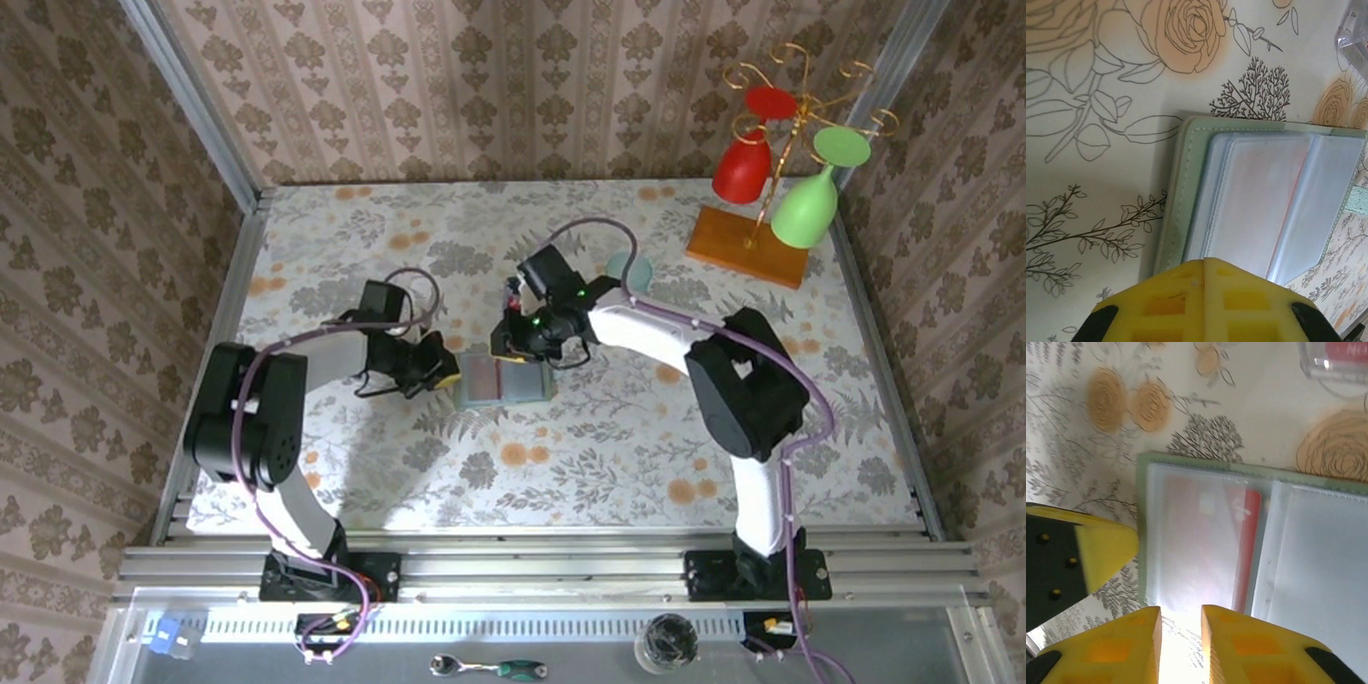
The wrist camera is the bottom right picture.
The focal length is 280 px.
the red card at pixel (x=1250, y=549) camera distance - 12.9 centimetres
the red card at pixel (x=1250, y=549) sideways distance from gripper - Right by 3.3 centimetres
